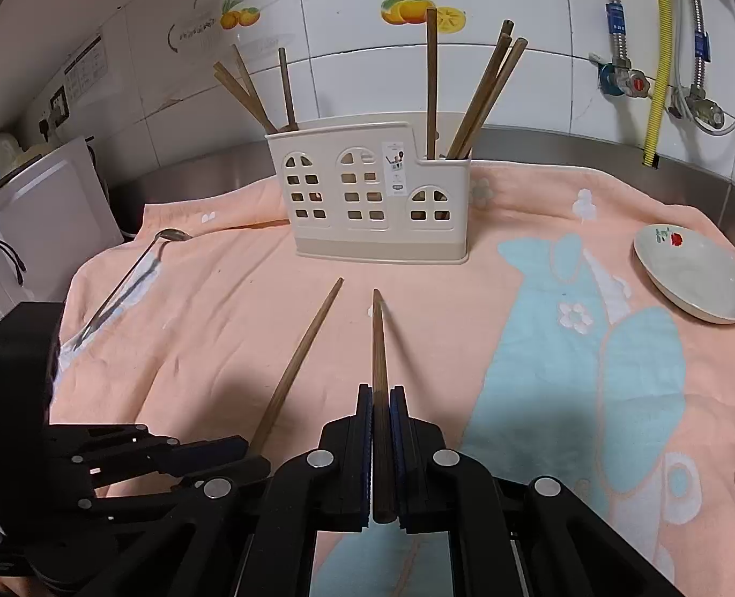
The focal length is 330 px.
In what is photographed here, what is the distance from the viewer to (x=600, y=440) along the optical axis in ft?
0.511

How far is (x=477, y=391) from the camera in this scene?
20.5 cm

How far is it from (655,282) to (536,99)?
254mm

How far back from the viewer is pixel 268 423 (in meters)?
0.203

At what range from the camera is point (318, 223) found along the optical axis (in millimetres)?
335

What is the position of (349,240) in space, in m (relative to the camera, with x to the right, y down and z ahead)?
(-0.019, -0.060, 0.335)

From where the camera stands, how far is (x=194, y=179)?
18.16 inches

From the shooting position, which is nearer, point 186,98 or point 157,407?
point 157,407

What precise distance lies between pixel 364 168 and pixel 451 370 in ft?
0.608

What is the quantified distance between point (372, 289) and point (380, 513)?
0.244m

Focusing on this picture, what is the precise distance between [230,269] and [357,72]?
29.1 cm

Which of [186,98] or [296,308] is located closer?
[296,308]

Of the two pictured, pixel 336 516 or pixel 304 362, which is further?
pixel 304 362

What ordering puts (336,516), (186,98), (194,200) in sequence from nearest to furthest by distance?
(336,516) < (186,98) < (194,200)

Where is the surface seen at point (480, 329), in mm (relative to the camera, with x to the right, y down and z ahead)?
(89, 24, 249)

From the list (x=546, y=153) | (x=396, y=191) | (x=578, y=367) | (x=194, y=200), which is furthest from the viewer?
(x=194, y=200)

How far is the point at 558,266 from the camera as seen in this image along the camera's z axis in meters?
0.300

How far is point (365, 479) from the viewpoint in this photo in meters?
0.071

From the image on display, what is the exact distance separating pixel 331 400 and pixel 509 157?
13.43 inches

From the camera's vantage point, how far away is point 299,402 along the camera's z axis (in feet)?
0.709

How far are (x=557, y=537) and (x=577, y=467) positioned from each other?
0.473 feet

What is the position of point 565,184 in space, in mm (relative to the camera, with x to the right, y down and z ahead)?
(245, -145, 341)

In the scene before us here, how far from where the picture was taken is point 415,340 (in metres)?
0.250
